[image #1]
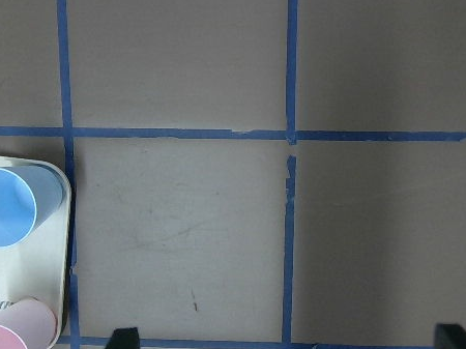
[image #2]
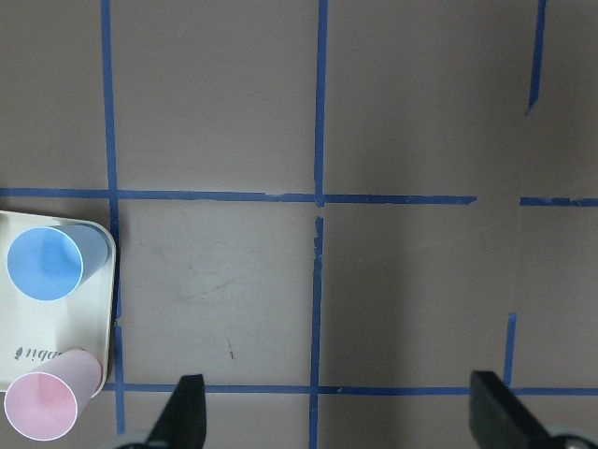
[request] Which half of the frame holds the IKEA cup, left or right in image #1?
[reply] left
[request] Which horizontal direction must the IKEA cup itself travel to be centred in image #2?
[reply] right
